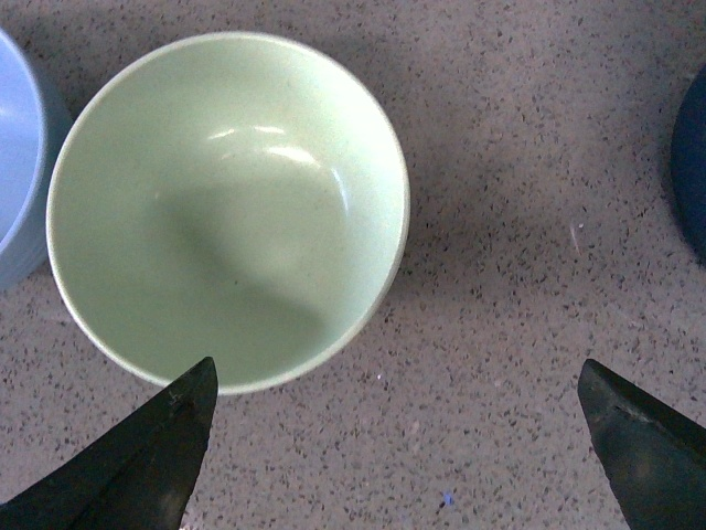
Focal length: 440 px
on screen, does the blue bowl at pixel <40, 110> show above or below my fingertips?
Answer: above
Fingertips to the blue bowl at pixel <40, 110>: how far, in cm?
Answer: 16.1
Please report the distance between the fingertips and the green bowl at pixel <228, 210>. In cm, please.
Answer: 14.2
